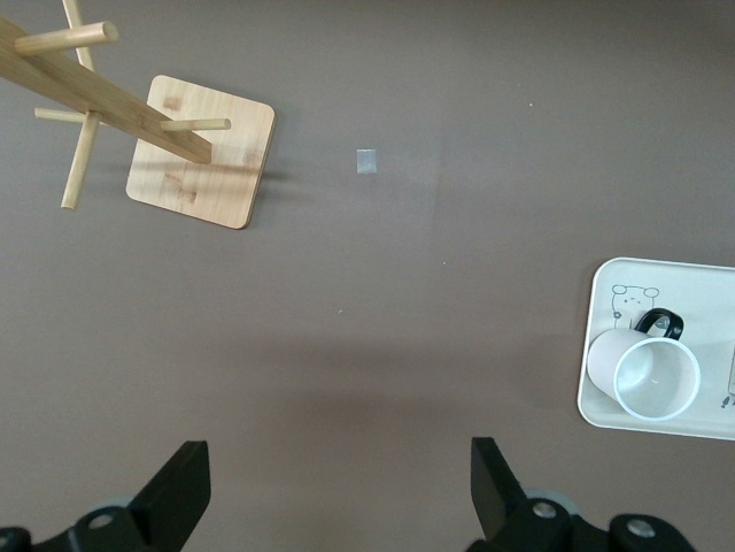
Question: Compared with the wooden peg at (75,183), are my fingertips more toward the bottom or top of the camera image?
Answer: The fingertips are closer to the bottom edge than the wooden peg at (75,183).

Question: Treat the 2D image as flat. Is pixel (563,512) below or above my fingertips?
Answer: In the 2D image, pixel (563,512) is below the fingertips.

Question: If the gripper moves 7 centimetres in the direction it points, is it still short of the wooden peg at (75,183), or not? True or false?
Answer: True.

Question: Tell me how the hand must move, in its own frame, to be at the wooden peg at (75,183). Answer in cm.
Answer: Using the gripper's own axes, the move from the fingertips to the wooden peg at (75,183) is 21.1 centimetres left, 12.0 centimetres up and 17.7 centimetres forward.

